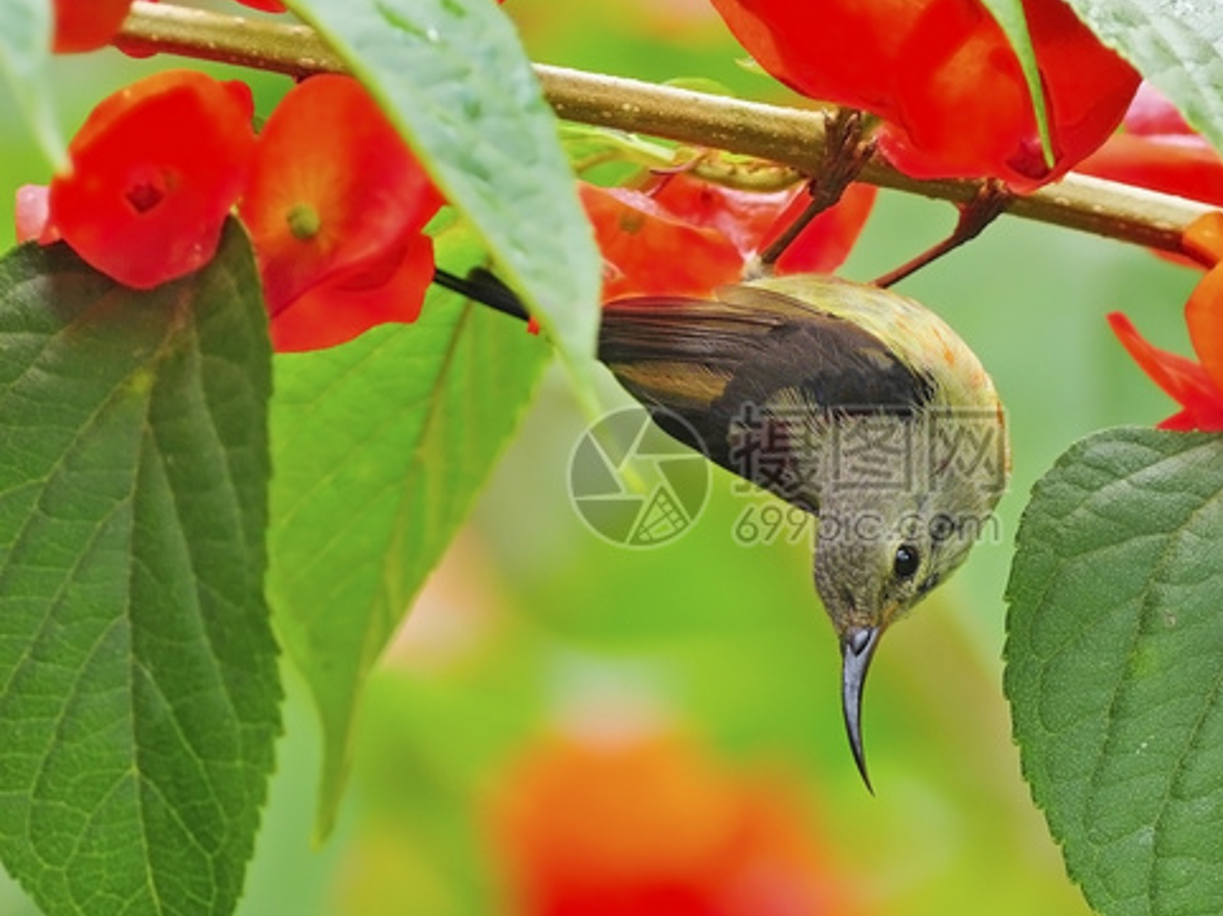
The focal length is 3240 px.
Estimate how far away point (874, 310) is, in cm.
49.4
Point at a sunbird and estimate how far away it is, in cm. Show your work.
Pixel: (823, 427)
Edges: (473, 270), (970, 544)
Apparent span = √((970 − 473)² + (544 − 270)²) = 568 px
Physical span ≈ 8.8 cm
Distance from the camera = focal length × physical span ÷ apparent span = 3240 × 8.8 ÷ 568 = 50.2 cm
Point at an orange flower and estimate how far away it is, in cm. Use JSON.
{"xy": [919, 11], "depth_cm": 41.7}
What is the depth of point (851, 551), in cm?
51.7
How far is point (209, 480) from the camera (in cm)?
38.9
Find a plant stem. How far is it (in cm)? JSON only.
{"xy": [688, 125], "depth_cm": 42.8}
